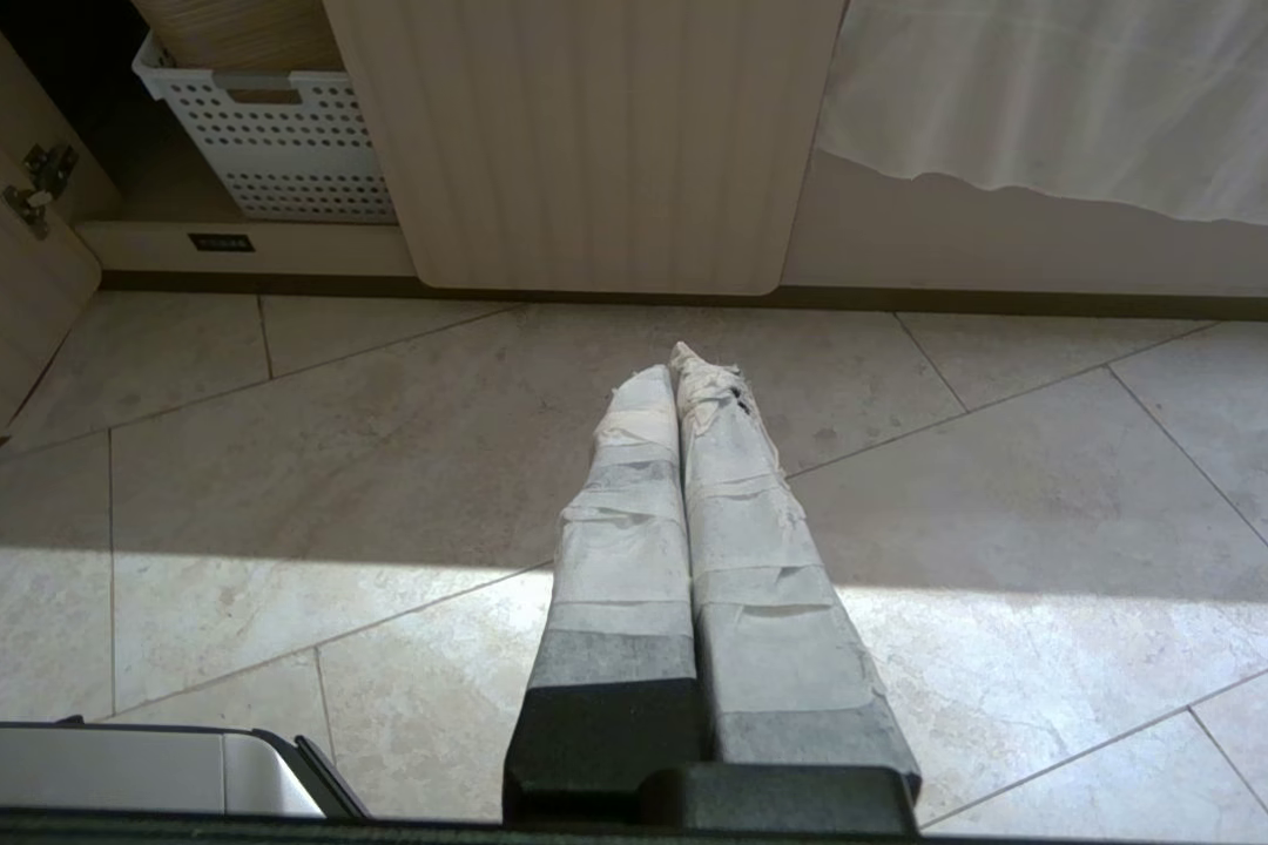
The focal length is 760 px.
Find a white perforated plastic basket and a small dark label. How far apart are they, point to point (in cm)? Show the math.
White perforated plastic basket: pixel (289, 154), depth ≈ 84.2 cm
Small dark label: pixel (206, 242), depth ≈ 88.6 cm
Difference in the image plane ≈ 14.6 cm
Depth difference = 88.6 - 84.2 = 4.4 cm
Distance = √(difference in the image plane² + depth difference²) = √(14.6² + 4.4²) = 15.2 cm
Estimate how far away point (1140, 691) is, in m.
0.680
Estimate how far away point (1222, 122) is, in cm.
65.6
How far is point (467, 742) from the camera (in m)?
0.675
